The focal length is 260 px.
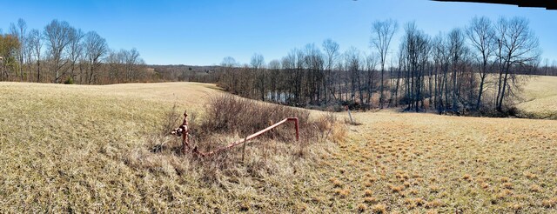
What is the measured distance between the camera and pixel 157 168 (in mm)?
4969

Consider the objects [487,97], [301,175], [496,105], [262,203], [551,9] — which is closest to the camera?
[551,9]

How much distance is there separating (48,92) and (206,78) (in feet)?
222

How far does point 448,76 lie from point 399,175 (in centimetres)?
4642

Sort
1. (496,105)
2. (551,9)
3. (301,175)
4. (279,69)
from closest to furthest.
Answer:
(551,9)
(301,175)
(496,105)
(279,69)

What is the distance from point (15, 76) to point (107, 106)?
4339cm

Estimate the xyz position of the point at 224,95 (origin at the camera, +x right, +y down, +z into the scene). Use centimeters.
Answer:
(-192, -42, 945)

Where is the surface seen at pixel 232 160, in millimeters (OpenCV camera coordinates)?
(-986, 1155, 5691)

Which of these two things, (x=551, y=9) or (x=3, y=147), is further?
(x=3, y=147)

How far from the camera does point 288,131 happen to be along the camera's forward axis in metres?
8.48

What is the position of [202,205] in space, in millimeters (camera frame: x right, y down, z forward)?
(-1216, 1577, 4211)

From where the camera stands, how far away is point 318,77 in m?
50.8

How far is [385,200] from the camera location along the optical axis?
4680 millimetres

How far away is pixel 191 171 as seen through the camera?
16.6 ft

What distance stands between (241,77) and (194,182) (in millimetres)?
52329

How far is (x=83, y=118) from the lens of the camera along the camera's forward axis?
7.45 metres

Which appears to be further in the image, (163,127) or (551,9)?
(163,127)

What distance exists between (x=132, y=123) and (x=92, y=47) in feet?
167

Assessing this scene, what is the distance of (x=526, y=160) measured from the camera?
643 cm

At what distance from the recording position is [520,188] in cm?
480

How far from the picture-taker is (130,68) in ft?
200

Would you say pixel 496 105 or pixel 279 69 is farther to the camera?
pixel 279 69

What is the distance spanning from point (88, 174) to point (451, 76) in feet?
150
